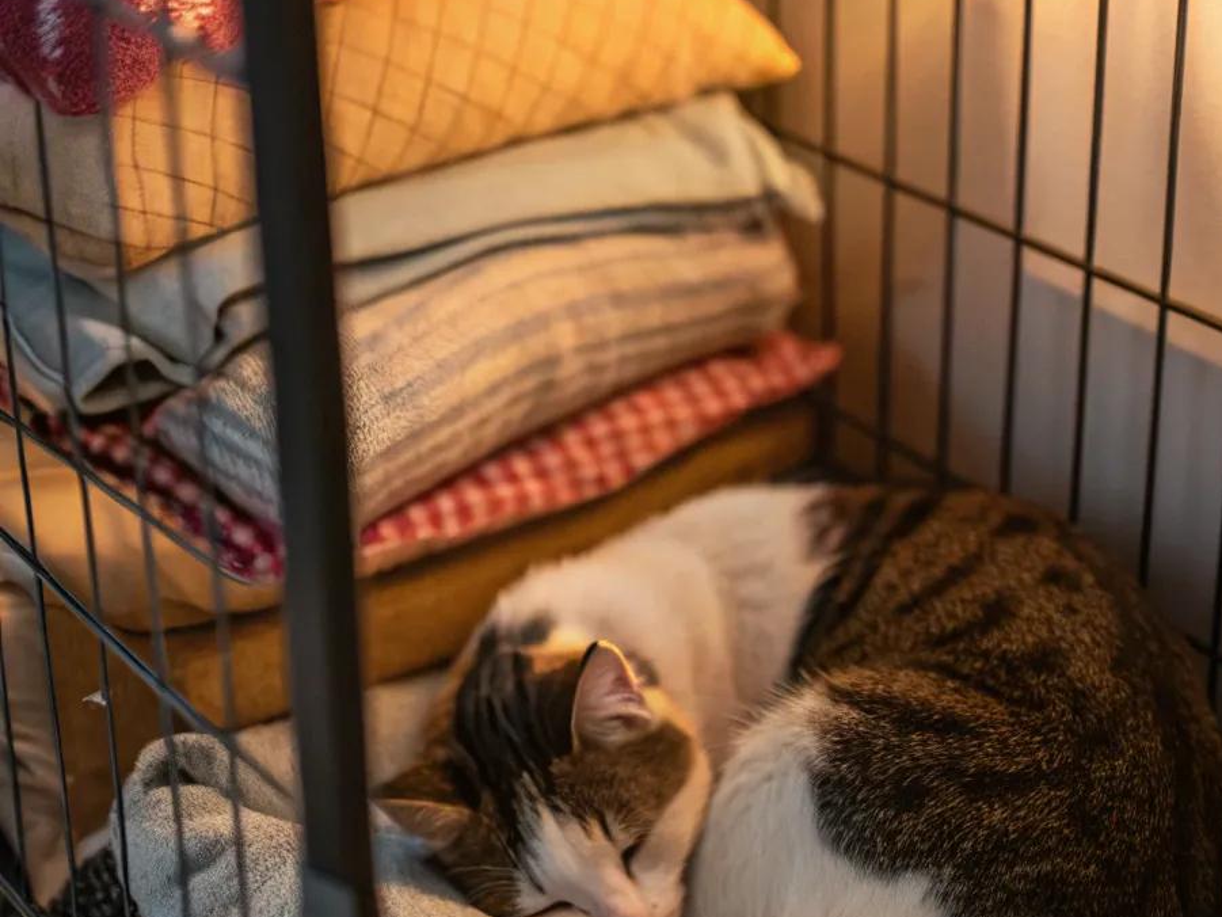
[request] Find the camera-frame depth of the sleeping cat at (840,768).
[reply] 149 cm
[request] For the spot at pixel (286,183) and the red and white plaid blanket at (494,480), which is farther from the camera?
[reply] the red and white plaid blanket at (494,480)
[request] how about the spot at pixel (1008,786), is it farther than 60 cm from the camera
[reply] yes
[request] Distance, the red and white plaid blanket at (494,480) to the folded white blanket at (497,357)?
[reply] 7 cm
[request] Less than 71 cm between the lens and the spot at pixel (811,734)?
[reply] no
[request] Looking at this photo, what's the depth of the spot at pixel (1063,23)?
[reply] 165 cm
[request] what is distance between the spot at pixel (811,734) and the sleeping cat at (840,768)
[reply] 3 cm
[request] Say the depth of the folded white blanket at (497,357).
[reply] 163 cm
